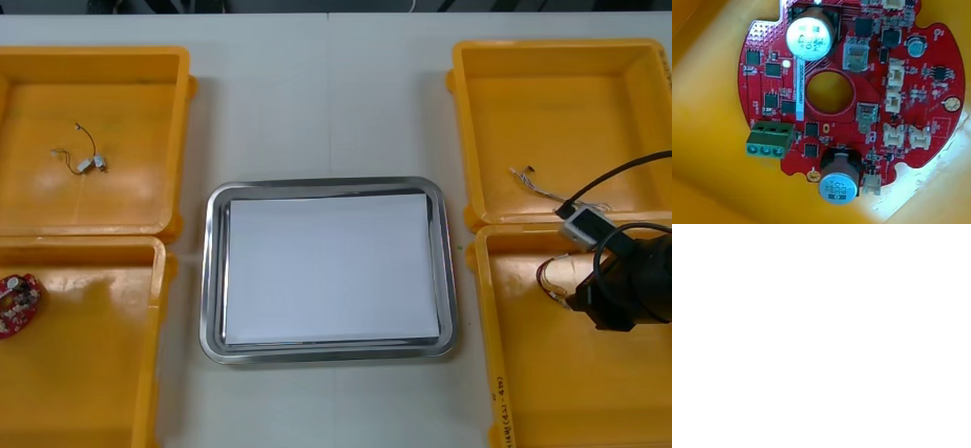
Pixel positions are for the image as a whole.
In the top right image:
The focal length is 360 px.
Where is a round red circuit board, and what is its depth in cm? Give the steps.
Pixel: (921, 81)
Edges: (751, 25), (946, 143)
Span in the image = √((946 - 751)² + (143 - 25)²) = 228 px
True span ≈ 9.2 cm
Distance from the camera = focal length × true span / span in the image = 360 × 9.2 / 228 = 14.5 cm
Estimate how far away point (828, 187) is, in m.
0.14
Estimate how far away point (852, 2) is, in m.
0.13
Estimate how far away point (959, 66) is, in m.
0.14
